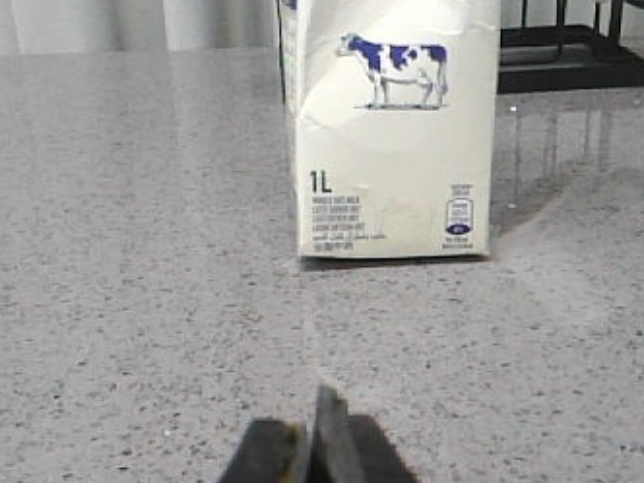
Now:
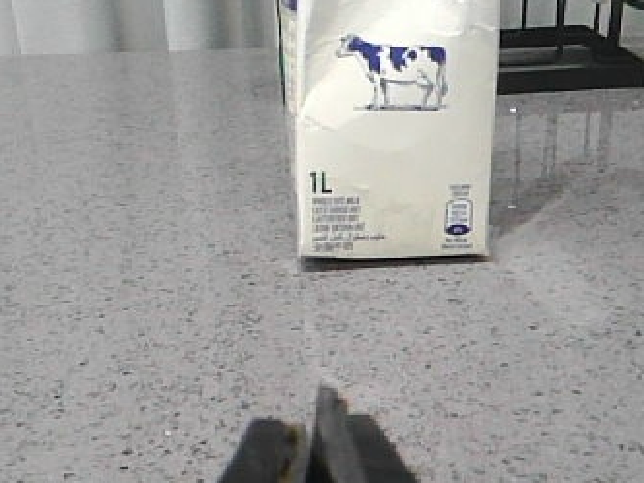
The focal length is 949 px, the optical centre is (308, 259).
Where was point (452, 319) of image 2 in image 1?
[453, 318]
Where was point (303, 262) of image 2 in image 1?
[303, 262]
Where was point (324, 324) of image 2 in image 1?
[324, 324]
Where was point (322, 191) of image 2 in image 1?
[322, 190]
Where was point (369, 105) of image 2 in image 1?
[369, 105]
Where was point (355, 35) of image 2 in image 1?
[356, 34]
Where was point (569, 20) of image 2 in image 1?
[569, 19]
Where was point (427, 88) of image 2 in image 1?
[428, 87]
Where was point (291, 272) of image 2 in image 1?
[291, 272]
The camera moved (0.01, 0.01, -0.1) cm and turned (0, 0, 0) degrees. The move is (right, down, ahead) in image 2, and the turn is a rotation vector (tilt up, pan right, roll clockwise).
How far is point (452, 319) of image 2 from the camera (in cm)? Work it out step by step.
Same point in image 1: (453, 318)
Lens distortion: small
Corrected for the turn = (453, 318) rotated by (0, 0, 0) degrees = (453, 318)
Parallax in x = 453 − 452 = 1 px, too small to triangulate
Estimated depth ≈ 32.3 cm
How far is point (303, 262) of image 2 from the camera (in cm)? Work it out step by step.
Same point in image 1: (303, 262)
Lens distortion: small
Corrected for the turn = (303, 262) rotated by (0, 0, 0) degrees = (303, 262)
Parallax in x = 303 − 303 = 0 px, too small to triangulate
Estimated depth ≈ 37.3 cm
